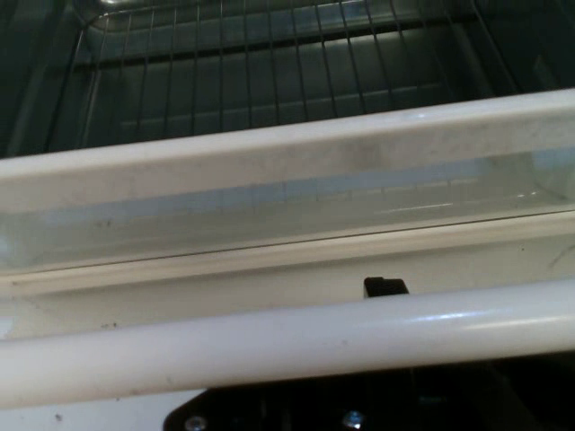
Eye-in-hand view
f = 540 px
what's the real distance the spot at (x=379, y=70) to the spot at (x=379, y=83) 18 mm
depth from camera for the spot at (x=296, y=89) 520 mm
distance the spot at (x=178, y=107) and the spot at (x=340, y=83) 157 mm
